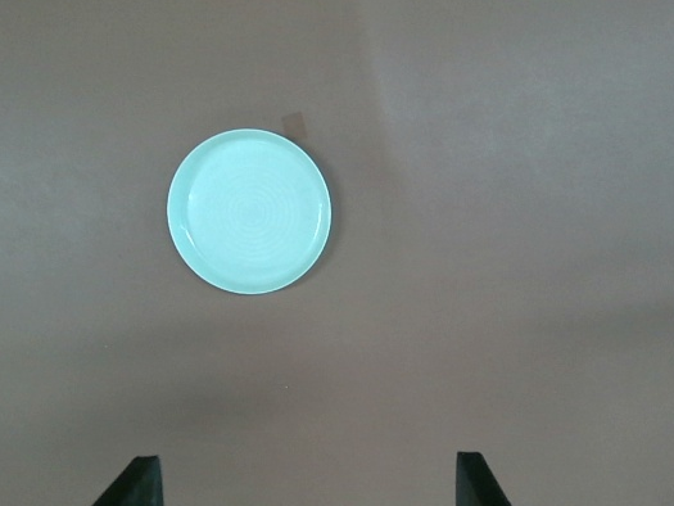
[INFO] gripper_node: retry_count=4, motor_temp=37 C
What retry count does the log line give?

The log line gives a retry count of 4.

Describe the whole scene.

A round, pale turquoise plate sits on a plain greyish-brown surface, left of centre and towards the top. A small brownish patch shows beside the plate's upper right edge. Two dark gripper fingertips poke in from the bottom edge, and the rest of the surface is mostly empty.

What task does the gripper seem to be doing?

Possibly approaching a plate

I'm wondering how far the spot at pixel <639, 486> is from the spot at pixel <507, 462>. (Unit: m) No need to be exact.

0.17 m

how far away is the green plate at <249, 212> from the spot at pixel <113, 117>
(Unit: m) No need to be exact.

0.19 m

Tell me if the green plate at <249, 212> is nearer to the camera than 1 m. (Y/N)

Y

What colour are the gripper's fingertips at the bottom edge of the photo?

The gripper's fingertips are black.

